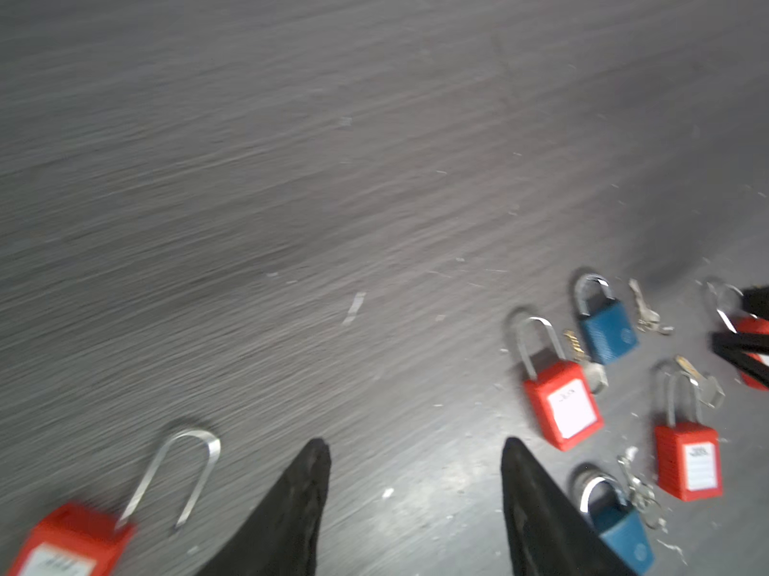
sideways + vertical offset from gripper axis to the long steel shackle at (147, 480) 0.152m left, then 0.095m down.
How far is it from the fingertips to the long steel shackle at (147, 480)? 0.188m.
